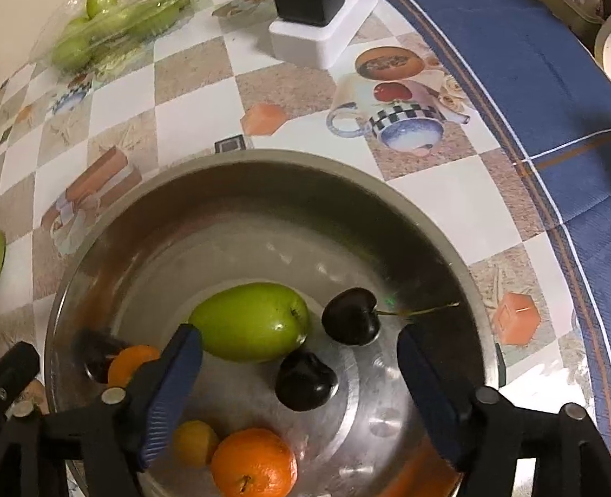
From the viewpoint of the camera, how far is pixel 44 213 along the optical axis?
209 millimetres

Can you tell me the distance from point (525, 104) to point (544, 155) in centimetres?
4.5

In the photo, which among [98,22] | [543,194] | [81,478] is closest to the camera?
[81,478]

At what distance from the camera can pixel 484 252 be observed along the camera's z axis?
16.7cm

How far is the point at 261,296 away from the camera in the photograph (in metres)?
0.140

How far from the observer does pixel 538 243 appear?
6.45 inches

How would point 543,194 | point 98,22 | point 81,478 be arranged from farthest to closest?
point 98,22 > point 543,194 > point 81,478

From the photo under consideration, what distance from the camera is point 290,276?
0.174 metres

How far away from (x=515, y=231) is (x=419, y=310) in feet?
0.263

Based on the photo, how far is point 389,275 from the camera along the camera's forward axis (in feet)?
0.534

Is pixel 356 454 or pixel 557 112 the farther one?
pixel 557 112

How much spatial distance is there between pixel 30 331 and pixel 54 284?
4.7cm

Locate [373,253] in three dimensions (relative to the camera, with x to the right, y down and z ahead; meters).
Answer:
(0.034, 0.003, 0.165)

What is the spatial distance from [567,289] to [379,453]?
0.144m

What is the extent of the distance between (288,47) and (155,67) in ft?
0.408

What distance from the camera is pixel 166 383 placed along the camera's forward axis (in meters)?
0.078

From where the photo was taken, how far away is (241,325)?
13.6 centimetres

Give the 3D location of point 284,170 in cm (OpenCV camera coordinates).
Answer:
(-1.0, -3.9, 16.2)

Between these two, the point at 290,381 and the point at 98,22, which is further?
the point at 98,22

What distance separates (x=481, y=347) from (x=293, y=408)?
0.089 meters

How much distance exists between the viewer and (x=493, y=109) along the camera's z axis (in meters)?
0.193

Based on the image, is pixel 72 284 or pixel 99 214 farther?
pixel 99 214

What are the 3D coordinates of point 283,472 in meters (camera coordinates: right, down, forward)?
(-0.009, 0.098, 0.121)
